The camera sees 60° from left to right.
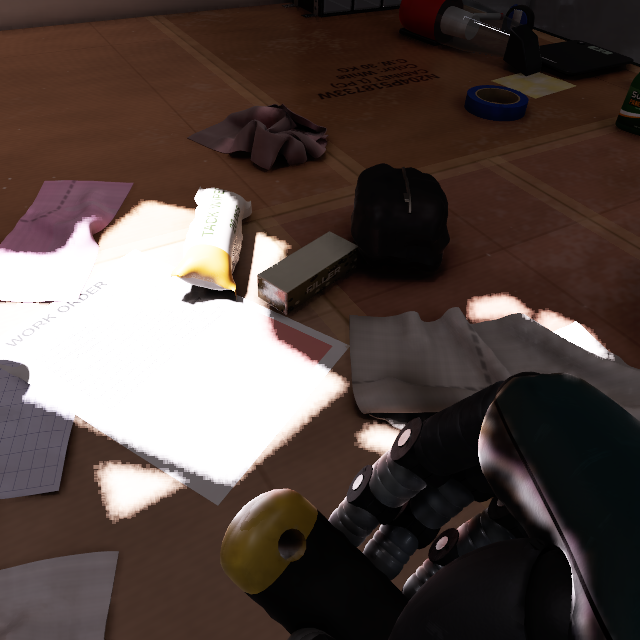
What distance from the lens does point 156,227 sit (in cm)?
71.1

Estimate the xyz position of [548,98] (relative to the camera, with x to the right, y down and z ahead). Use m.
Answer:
(0.454, -0.440, 1.111)

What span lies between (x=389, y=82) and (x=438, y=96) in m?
0.112

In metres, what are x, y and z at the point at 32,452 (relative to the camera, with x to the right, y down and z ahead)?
(-0.233, 0.108, 0.454)

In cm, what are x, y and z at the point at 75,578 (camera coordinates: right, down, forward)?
(-16.8, 17.8, 38.4)

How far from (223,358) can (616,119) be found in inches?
36.05

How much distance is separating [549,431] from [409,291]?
53.3cm

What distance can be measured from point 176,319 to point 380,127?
0.572m

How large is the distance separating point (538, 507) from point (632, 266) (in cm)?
69.4

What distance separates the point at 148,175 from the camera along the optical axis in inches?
31.91

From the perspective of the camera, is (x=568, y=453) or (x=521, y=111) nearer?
(x=568, y=453)

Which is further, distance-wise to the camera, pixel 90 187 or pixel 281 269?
pixel 90 187

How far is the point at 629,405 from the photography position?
0.520 metres

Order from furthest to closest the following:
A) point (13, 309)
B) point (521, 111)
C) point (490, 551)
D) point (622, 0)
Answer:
point (622, 0) > point (521, 111) > point (13, 309) > point (490, 551)

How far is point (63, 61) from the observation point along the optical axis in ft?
3.779

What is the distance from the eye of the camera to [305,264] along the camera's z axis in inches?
24.09

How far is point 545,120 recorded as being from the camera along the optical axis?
1026 mm

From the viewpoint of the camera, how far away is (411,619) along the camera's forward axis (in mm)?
100

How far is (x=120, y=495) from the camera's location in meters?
0.433

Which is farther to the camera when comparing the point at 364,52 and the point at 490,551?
the point at 364,52

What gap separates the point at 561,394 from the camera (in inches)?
4.68

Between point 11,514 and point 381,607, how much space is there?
0.355 metres

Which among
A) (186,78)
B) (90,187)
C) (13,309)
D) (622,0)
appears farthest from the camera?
(622,0)
